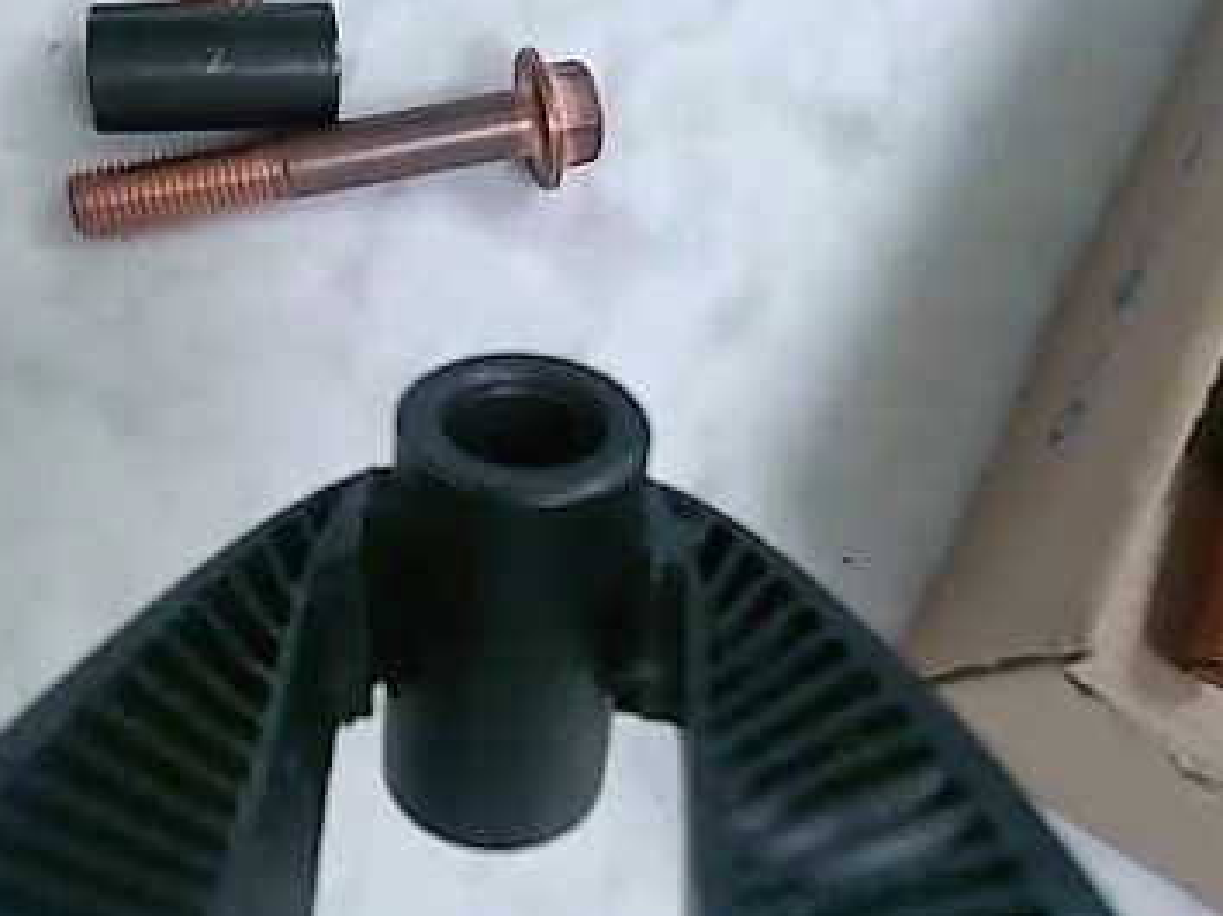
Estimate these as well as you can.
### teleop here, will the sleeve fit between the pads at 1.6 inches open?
yes

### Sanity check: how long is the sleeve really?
Around 1.7 inches long.

